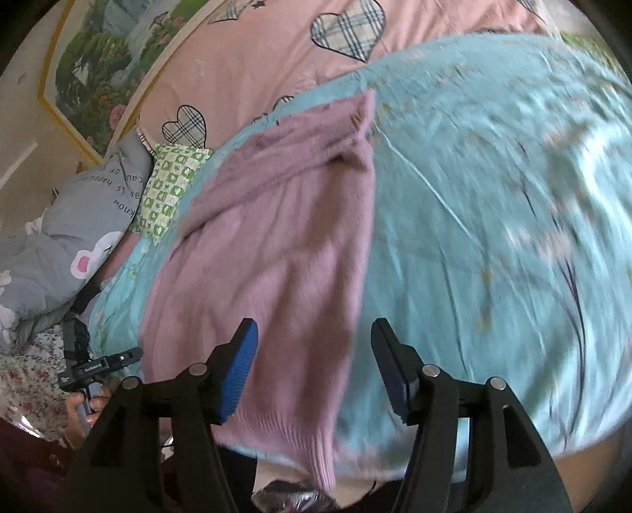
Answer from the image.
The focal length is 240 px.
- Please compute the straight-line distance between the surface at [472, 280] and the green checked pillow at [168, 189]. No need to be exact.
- 86 centimeters
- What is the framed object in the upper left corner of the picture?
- It is a picture of a landscape with greenery.
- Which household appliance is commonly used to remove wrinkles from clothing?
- A clothes iron
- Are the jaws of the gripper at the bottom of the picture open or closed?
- They are open.
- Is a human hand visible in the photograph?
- Yes, a hand is visible near the lower left.
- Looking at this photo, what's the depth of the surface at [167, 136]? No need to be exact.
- 68 centimeters
